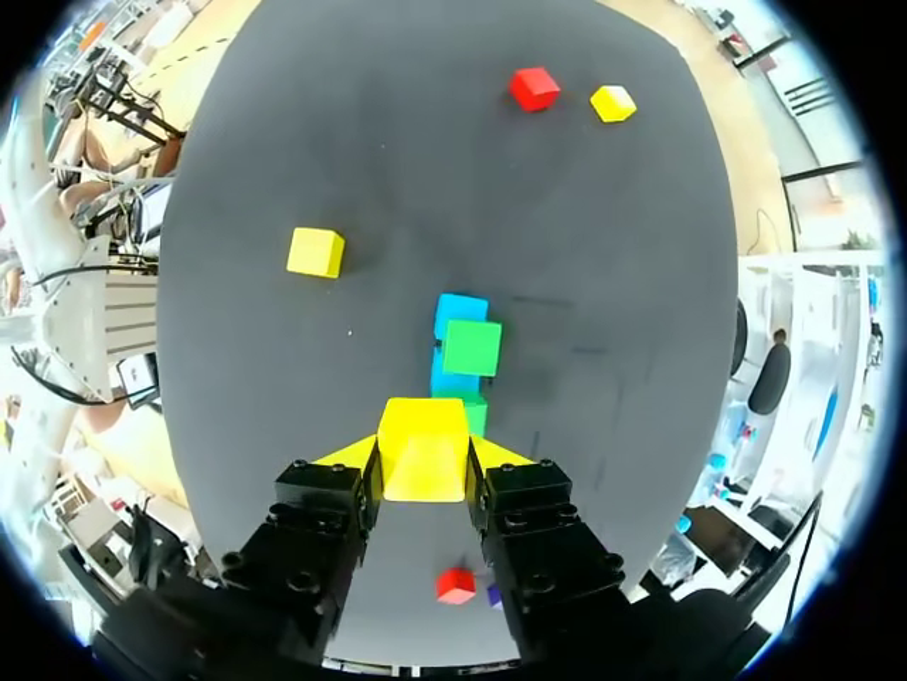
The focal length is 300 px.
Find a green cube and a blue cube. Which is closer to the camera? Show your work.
Green cube: at (472, 348), depth ≈ 16.5 cm
Blue cube: at (461, 309), depth ≈ 19.1 cm
Comparison: 16.5 < 19.1
Answer: green cube
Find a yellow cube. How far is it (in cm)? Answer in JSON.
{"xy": [425, 449], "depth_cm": 9.3}
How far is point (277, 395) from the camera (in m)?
0.223
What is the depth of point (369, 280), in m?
0.217
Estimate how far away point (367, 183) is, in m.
0.210
